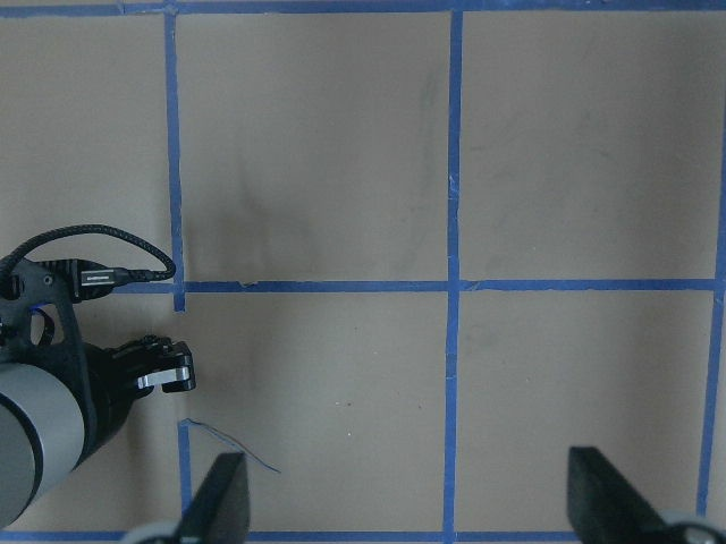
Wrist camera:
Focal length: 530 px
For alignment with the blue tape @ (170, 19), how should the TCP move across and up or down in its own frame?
Left 17.9cm and up 24.1cm
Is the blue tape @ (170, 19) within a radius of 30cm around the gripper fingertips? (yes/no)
No
